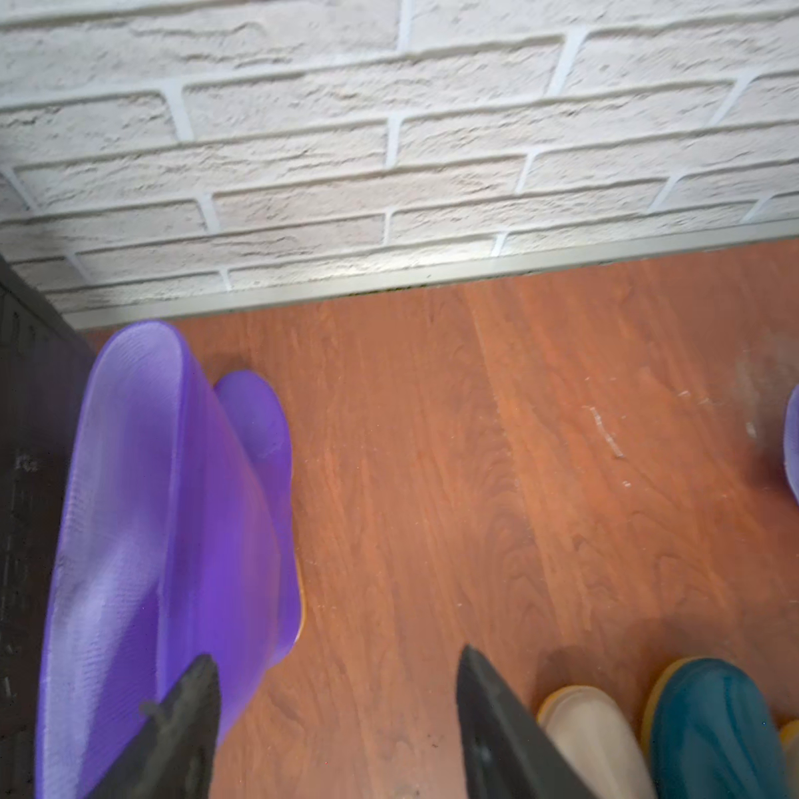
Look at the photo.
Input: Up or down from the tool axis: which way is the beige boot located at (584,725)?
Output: down
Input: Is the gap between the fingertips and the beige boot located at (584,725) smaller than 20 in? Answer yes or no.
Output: yes
